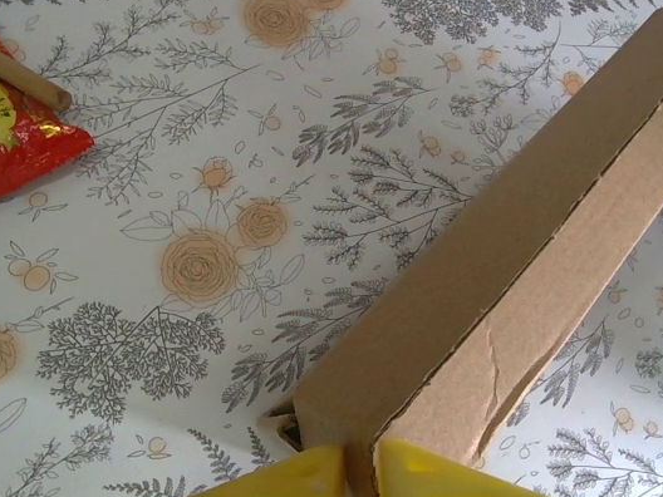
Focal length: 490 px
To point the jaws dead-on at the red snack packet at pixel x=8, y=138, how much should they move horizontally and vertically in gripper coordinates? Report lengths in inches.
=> You'd move 6.6 in left and 1.4 in up.
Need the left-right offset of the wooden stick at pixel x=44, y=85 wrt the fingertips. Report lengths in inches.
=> About 6.2 in left.
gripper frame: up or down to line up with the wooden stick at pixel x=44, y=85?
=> Shift up.
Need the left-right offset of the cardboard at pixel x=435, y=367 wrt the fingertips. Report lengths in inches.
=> About 0.6 in right.
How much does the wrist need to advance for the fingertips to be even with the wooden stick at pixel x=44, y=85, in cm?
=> 19.3 cm ahead.
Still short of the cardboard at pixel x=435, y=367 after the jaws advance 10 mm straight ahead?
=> yes
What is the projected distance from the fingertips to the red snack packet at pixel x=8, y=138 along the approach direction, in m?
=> 0.170 m from the fingertips.
